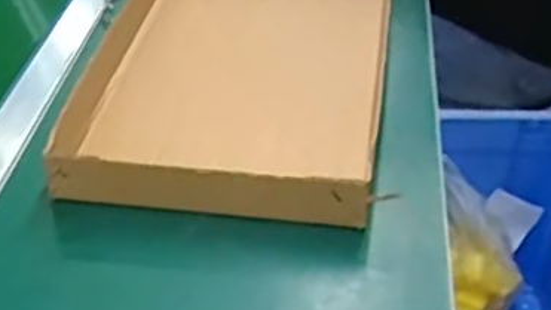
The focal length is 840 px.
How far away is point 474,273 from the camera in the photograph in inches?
39.24

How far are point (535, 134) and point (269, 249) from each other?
547 mm

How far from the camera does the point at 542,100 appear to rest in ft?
4.031

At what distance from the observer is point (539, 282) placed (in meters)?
1.152

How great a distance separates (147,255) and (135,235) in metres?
0.025

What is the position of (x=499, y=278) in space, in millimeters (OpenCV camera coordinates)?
(265, 147, 1015)

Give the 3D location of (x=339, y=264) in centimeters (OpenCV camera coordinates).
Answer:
(4.4, 7.7, 59.0)

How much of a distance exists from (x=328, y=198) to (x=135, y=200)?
148 millimetres

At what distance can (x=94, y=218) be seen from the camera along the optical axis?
2.049 ft

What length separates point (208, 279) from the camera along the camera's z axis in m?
0.574

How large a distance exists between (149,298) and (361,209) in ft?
0.545

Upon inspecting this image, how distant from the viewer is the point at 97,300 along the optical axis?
563 millimetres

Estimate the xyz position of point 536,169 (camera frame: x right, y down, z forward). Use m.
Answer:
(0.324, 0.019, 1.068)

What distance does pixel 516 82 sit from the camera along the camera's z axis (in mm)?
1201

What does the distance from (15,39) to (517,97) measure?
70.0 centimetres

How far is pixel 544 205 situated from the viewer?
1091mm

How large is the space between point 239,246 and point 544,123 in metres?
0.550

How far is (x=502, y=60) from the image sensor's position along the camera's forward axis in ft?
3.943
